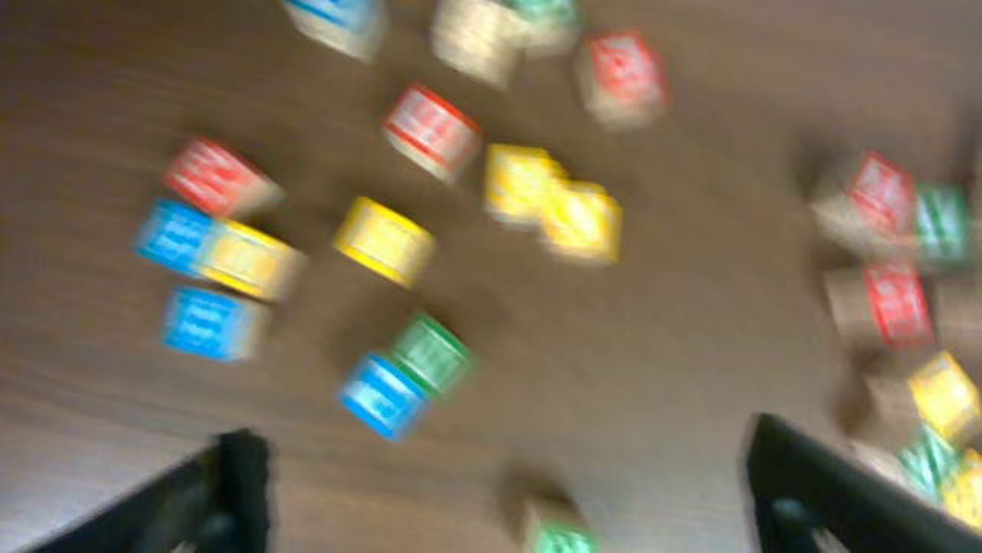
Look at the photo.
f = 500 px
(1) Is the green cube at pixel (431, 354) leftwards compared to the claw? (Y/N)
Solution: Y
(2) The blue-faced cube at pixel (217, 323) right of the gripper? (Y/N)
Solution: N
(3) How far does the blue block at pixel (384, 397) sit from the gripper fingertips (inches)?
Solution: Right now, the blue block at pixel (384, 397) is 6.5 inches from the gripper tips.
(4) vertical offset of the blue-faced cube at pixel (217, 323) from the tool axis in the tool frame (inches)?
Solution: The gripper's vertical error to the blue-faced cube at pixel (217, 323), expressed in its own frame, is 2.2 inches down.
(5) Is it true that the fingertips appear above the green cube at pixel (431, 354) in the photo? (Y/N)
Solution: N.
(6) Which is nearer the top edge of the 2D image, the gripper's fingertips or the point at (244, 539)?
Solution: The gripper's fingertips are closer to the top edge than the point at (244, 539).
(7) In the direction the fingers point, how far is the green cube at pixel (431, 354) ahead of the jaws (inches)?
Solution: Ignoring sideways offset, the green cube at pixel (431, 354) is ahead of the fingertips along the approach axis by 5.5 inches.
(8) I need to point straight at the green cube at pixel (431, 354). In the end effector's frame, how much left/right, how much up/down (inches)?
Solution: The sideways and vertical offset from the gripper's axis to the green cube at pixel (431, 354) is 1.2 inches left and 2.9 inches down.
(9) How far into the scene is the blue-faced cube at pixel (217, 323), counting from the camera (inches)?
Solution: The distance between the camera and the blue-faced cube at pixel (217, 323) comes out to 9.7 inches.
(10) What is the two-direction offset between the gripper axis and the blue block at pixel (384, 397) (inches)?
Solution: The alignment correction needed for the blue block at pixel (384, 397) in the end effector's frame is 2.1 inches left and 3.6 inches down.
